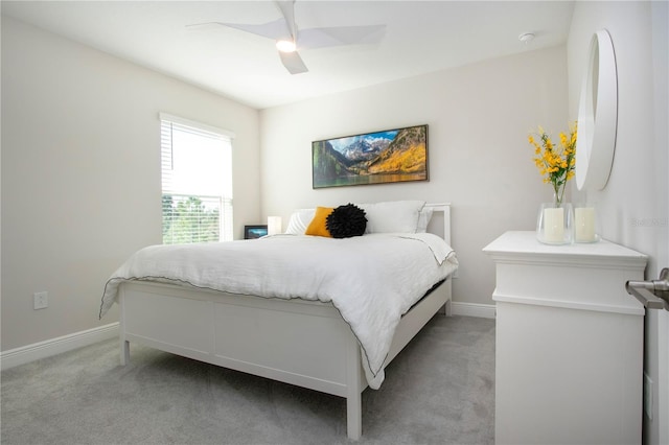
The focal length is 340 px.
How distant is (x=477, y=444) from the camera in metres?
1.38

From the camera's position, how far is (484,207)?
10.3 feet

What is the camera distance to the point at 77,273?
264 centimetres

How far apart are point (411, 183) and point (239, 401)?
99.4 inches

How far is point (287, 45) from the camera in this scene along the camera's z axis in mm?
2205

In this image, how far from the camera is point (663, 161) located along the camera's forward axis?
0.60 meters

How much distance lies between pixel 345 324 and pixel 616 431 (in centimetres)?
93

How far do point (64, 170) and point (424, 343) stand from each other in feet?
9.88

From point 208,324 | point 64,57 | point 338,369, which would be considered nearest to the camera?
point 338,369

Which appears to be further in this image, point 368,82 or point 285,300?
point 368,82

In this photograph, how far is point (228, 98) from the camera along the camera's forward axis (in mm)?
3975

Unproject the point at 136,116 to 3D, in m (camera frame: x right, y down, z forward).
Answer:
(-1.78, -0.95, 3.04)

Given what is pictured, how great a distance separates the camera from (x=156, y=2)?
222 centimetres

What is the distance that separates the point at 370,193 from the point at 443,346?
1781mm

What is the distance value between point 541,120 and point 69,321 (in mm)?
4154

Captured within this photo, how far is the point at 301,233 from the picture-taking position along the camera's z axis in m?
3.42

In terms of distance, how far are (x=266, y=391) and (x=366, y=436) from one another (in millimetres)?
635

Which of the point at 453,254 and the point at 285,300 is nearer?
the point at 285,300

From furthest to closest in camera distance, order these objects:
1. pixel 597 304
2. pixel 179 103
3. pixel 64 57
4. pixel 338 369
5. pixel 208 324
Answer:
pixel 179 103, pixel 64 57, pixel 208 324, pixel 338 369, pixel 597 304

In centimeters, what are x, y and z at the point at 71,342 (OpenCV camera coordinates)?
(-199, 91, 256)

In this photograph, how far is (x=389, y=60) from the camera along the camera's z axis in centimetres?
308

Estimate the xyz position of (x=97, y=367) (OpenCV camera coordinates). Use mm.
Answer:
(-1539, 941, 2199)

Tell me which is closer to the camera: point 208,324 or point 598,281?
point 598,281
